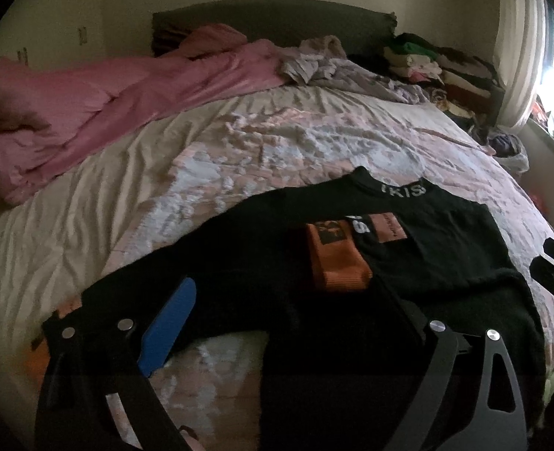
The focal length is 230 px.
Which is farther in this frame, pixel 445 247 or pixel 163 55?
pixel 163 55

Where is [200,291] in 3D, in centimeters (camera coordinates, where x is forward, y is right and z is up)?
(19.1, -6.9, -6.0)

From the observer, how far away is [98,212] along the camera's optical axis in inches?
11.30

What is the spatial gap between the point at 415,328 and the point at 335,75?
105.0 centimetres

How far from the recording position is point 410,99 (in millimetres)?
774

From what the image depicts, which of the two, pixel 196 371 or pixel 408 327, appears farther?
pixel 196 371

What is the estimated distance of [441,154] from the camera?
457 millimetres

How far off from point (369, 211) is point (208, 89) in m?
0.66

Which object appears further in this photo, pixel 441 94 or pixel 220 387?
pixel 441 94

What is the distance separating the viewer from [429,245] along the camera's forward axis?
241mm

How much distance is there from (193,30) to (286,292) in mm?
1937

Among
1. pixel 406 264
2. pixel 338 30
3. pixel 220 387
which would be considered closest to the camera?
pixel 220 387

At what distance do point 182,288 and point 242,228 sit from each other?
14.7 centimetres

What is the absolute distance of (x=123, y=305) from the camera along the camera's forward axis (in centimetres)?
18.3

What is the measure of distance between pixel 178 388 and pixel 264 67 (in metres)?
0.97

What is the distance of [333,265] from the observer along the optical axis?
0.728ft

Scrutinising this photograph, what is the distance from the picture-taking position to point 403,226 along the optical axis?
0.26 metres

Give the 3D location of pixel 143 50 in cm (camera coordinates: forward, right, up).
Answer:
(137.8, -125.9, 160.9)

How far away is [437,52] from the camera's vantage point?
1.02 m

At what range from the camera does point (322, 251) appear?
231mm

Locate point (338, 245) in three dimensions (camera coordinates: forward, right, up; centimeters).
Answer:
(23.4, 6.5, -2.1)

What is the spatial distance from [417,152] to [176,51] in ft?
5.24

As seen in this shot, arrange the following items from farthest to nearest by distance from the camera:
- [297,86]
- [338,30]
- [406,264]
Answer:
[338,30] > [297,86] > [406,264]
